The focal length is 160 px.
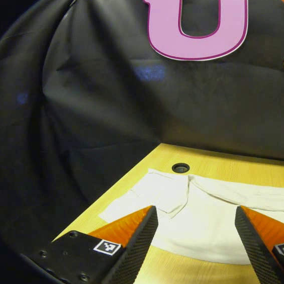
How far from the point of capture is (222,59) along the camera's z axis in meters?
0.298

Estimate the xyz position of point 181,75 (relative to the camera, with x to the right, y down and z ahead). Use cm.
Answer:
(9.2, -20.1, 38.4)

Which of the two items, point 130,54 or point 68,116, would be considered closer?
point 130,54

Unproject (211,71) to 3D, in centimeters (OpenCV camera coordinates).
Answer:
(15.7, -20.1, 33.1)

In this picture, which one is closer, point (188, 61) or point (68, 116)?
point (188, 61)

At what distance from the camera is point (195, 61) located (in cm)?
33.8

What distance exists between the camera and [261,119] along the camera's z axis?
0.329 meters

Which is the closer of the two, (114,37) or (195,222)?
(195,222)

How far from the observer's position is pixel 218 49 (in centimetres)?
28.5

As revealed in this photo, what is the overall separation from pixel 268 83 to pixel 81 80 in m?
0.585

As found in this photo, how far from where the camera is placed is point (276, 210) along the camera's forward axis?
22.1 centimetres

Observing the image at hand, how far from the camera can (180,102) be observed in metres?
0.438

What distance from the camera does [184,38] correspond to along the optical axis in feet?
1.027

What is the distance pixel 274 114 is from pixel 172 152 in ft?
1.207

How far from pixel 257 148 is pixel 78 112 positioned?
0.624 meters

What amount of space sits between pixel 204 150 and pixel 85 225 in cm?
46.5

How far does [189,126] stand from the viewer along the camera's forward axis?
0.477 meters
